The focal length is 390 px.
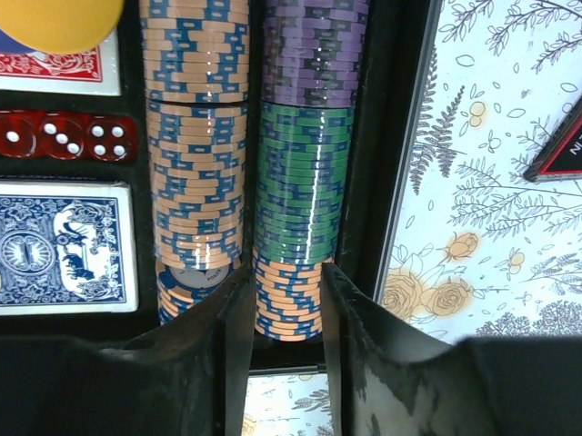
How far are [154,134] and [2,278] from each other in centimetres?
9.9

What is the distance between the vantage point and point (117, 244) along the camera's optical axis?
17.6 centimetres

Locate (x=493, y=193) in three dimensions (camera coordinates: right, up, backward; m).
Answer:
(0.120, 0.015, -0.233)

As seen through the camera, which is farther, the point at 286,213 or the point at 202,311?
the point at 286,213

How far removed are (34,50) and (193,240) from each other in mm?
88

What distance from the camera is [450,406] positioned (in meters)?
0.030

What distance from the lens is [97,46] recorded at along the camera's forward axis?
14.5 cm

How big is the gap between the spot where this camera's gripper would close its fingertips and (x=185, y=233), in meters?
0.044

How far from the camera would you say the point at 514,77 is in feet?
0.679

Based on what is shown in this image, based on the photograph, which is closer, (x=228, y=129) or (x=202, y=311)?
(x=202, y=311)

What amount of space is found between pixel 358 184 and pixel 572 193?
6.35 inches

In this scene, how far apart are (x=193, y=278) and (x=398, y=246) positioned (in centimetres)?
12.5

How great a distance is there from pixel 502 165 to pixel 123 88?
203 millimetres

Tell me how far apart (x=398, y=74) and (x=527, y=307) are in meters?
0.213

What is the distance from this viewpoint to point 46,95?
0.506 ft

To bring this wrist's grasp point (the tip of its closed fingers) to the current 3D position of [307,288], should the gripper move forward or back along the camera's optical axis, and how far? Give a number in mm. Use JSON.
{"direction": "forward", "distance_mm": 30}

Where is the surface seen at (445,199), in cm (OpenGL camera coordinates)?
(9.0, 1.1, -22.9)

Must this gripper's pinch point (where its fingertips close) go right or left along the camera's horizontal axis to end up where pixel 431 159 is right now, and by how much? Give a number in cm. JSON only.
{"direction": "right", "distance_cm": 7.9}

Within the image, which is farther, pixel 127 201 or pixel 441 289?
pixel 441 289

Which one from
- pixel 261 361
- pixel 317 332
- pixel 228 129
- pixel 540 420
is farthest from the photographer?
pixel 261 361

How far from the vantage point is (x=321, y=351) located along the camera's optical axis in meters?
0.079

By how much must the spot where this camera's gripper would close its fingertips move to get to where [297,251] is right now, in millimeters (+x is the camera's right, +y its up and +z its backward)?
(4, 6, -22)

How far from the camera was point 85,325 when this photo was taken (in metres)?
0.185

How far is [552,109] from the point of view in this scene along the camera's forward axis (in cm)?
21.8

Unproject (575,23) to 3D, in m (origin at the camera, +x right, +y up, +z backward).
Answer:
(0.146, 0.100, -0.201)

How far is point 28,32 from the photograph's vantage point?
13.4cm

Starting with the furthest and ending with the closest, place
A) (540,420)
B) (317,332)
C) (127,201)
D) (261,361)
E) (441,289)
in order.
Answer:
1. (441,289)
2. (261,361)
3. (127,201)
4. (317,332)
5. (540,420)
